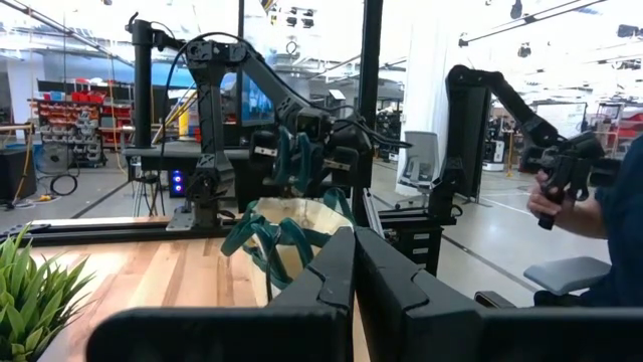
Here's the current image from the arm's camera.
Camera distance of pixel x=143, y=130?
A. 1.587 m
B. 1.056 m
B. 1.056 m

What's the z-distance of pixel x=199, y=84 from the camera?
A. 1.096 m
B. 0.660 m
B. 0.660 m

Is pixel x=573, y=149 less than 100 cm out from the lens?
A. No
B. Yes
B. Yes

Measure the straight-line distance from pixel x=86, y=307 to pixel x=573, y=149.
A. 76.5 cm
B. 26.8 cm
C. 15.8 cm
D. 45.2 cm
A. 76.5 cm

